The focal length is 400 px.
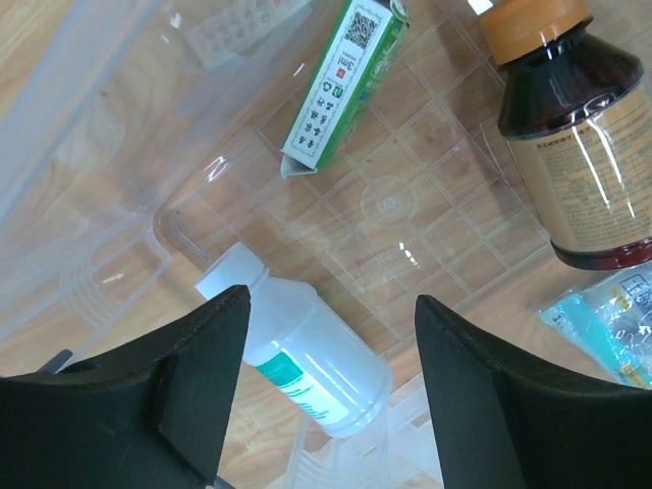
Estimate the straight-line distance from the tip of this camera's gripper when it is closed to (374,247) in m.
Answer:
0.055

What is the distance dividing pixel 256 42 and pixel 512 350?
0.149 m

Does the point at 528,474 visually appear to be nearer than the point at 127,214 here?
Yes

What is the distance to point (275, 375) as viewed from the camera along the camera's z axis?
0.177 metres

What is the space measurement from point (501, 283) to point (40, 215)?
24.0 centimetres

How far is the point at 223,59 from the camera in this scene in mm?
166

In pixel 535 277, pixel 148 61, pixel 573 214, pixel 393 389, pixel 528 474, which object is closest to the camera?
pixel 528 474

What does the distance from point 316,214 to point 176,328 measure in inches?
4.11

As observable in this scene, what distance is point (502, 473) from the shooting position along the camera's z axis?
0.072 meters

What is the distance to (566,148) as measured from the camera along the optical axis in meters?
0.128

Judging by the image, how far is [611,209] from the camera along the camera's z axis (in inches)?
5.20

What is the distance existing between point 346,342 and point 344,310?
1.15 inches

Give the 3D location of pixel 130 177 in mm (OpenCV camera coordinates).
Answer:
(-98, -34, 192)

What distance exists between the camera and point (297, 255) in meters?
0.202

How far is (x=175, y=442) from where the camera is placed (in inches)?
3.20

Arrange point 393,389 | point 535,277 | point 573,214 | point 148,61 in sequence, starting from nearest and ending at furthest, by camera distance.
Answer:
point 573,214 < point 148,61 < point 535,277 < point 393,389

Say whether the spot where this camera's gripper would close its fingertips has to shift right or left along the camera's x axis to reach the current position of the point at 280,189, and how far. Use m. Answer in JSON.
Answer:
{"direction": "left", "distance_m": 0.024}

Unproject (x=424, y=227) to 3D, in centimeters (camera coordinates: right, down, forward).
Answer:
(4.4, -1.0, 18.9)

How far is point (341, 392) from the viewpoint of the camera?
0.180 meters

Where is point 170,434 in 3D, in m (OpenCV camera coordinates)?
(-0.032, 0.037, 0.079)

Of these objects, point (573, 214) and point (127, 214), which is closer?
point (573, 214)

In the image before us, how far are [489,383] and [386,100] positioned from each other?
0.127 meters

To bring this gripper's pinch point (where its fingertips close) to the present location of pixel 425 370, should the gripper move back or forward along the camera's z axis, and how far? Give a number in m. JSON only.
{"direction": "back", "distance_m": 0.022}

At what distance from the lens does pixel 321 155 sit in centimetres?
14.6

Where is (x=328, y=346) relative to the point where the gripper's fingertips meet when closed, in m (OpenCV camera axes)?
(-0.001, 0.026, 0.028)

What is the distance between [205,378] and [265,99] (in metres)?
0.121

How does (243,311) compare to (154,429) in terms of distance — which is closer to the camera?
(154,429)
